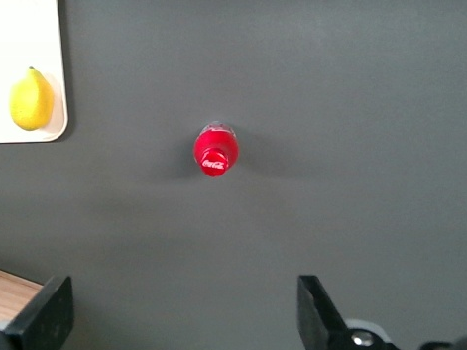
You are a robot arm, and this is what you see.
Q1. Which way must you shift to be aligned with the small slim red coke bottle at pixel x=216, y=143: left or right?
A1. To reach the small slim red coke bottle at pixel x=216, y=143, the hand has to go right.

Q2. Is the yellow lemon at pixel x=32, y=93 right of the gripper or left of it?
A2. The yellow lemon at pixel x=32, y=93 lies to the gripper's left.

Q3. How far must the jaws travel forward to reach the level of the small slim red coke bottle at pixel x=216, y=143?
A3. Depth-wise, along the approach, the small slim red coke bottle at pixel x=216, y=143 lies in front of the fingers by 26.1 cm.

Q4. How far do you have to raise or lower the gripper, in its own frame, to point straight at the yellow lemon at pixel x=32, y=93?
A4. The TCP, moving up or down in the gripper's frame to center on the yellow lemon at pixel x=32, y=93, needs to go 8.4 cm up.

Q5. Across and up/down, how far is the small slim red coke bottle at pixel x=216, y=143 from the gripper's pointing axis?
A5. The in-plane displacement from the gripper axis to the small slim red coke bottle at pixel x=216, y=143 amounts to 2.1 cm right and 2.9 cm up.

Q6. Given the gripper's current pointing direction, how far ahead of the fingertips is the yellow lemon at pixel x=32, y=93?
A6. Along the tool axis, the yellow lemon at pixel x=32, y=93 sits beyond the tool tip by 36.0 cm.

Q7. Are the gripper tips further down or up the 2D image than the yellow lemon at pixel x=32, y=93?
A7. In the 2D image, the gripper tips appear further down.

